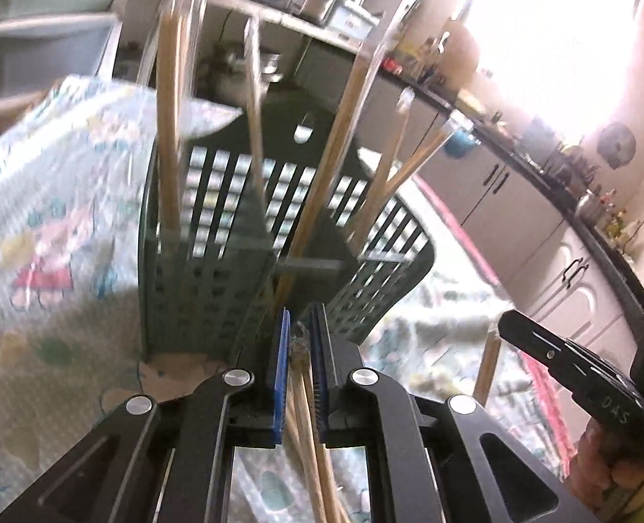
Question: What's the camera's distance to point (111, 262)?
A) 29.1 cm B) 20.5 cm
Answer: B

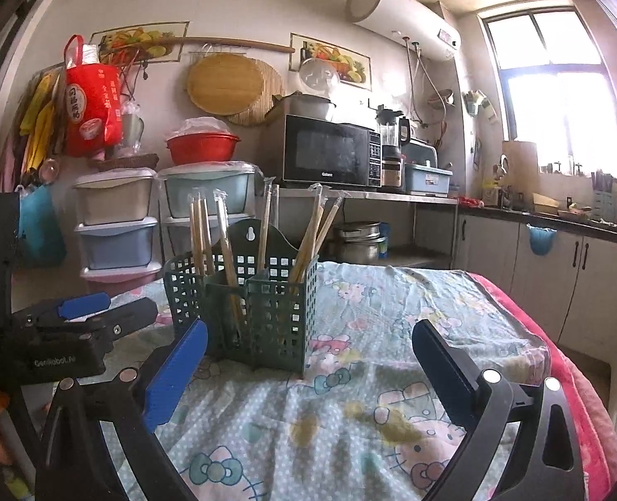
Question: What's the camera's distance to point (477, 264)?
A) 128.9 cm B) 59.4 cm
Answer: A

